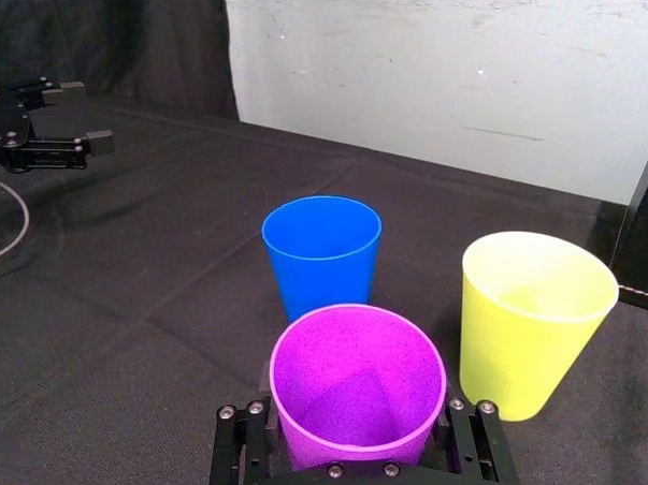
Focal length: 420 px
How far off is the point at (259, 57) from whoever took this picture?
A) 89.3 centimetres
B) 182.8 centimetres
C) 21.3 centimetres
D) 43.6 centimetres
A) 89.3 centimetres
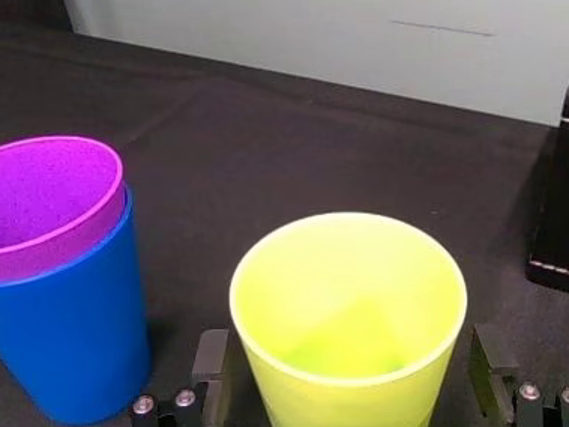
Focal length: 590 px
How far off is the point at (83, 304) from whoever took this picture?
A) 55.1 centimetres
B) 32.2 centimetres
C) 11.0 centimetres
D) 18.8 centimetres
D) 18.8 centimetres
